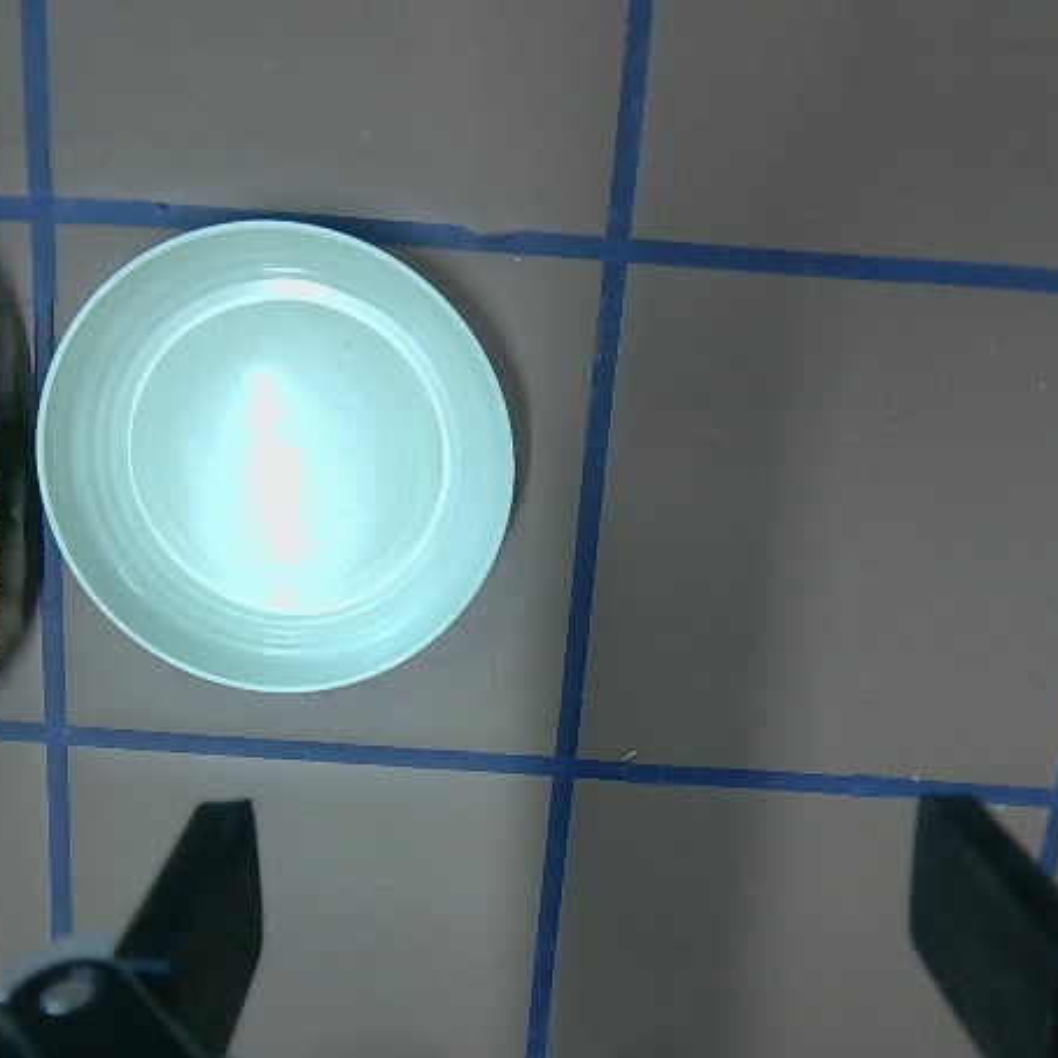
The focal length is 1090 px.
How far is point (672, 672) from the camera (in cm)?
50.3
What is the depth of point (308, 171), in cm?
44.6
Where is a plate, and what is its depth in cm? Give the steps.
Pixel: (278, 436)
Edges: (38, 456), (511, 456)
Apparent span = 511 - 38 = 473 px
Physical span: about 19.6 cm
Distance = focal length * physical span / apparent span = 1090 * 19.6 / 473 = 45.2 cm
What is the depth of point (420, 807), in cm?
52.0
